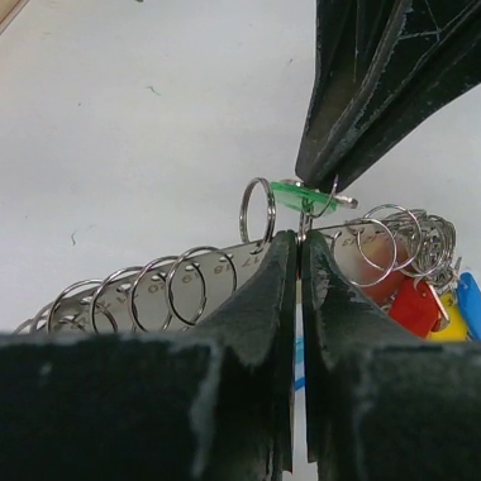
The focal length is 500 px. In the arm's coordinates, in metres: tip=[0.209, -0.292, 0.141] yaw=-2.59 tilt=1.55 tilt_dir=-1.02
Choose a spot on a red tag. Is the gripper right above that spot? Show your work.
Red tag: pixel (417, 310)
Where the gripper would land: (329, 372)
Gap right in the image ~ 0.039 m
Gap up in the image ~ 0.001 m
Image right, in the arm's axes = (cos(yaw), sin(yaw)) = (cos(-2.59), sin(-2.59)) = (-0.852, -0.524)
Image up, in the arm's axes = (-sin(yaw), cos(yaw)) = (0.524, -0.852)
Move = gap right * image right + gap up * image up = 0.039 * (-0.852, -0.524) + 0.001 * (0.524, -0.852) = (-0.033, -0.021) m
Goal = tip + move = (0.209, -0.292) + (-0.033, -0.021) = (0.176, -0.313) m
Length of the move = sqrt((-0.033)**2 + (-0.021)**2) = 0.039 m
Lined up (within 0.02 m)? 0.039 >= 0.02, so no
